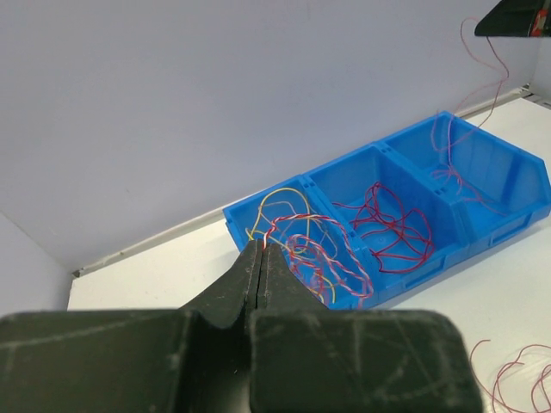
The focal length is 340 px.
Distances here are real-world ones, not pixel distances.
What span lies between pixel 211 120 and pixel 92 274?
0.412m

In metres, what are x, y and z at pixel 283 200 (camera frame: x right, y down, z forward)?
(0.010, -0.020, 0.592)

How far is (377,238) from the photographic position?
23.11 inches

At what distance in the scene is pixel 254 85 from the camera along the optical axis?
24.56 inches

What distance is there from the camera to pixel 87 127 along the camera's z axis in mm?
578

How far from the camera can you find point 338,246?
503mm

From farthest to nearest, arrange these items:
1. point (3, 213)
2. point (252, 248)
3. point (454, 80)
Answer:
1. point (454, 80)
2. point (3, 213)
3. point (252, 248)

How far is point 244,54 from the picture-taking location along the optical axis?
58.4 centimetres

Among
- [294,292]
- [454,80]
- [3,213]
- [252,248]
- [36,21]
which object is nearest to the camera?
[294,292]

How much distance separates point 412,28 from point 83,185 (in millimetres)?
704

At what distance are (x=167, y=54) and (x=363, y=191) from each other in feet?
1.391

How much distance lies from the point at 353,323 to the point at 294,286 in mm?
61

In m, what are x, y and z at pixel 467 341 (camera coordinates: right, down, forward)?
(0.249, 0.171, 0.439)

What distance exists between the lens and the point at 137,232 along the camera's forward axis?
745 mm

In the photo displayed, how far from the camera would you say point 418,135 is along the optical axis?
0.627 meters

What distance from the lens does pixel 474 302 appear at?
47.3 cm

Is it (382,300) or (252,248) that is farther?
(382,300)

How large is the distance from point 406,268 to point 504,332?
149 millimetres

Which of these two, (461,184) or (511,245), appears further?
(461,184)

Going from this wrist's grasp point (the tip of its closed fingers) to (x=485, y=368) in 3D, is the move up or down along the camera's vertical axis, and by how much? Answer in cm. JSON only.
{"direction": "down", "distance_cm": 17.8}

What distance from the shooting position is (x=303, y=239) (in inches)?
23.92

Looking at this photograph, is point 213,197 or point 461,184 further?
point 213,197

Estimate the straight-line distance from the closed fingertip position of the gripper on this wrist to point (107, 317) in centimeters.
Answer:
11.6

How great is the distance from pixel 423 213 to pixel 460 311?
15.6cm

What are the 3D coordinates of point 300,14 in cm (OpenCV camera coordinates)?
(3.8, -33.7, 57.1)

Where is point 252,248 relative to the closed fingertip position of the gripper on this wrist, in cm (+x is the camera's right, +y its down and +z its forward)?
(-0.4, -0.2, -1.6)

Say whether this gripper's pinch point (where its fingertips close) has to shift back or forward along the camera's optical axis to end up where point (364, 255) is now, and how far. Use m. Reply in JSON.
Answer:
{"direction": "forward", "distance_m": 0.302}
